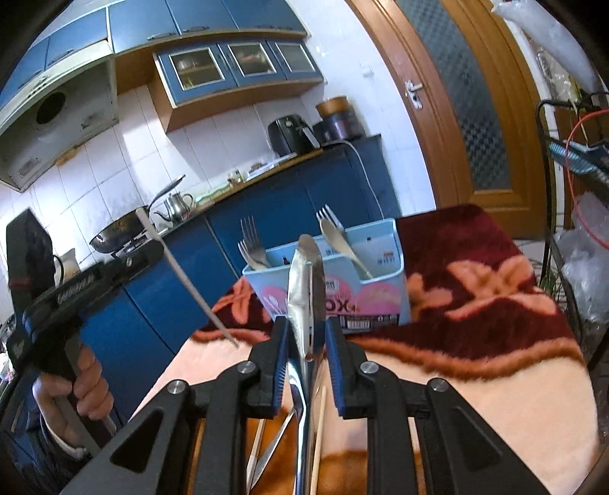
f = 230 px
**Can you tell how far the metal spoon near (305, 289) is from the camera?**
12.5 cm

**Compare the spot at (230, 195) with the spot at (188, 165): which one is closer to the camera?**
The spot at (230, 195)

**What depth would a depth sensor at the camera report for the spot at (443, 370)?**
17.0 cm

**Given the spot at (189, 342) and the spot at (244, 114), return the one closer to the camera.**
The spot at (189, 342)

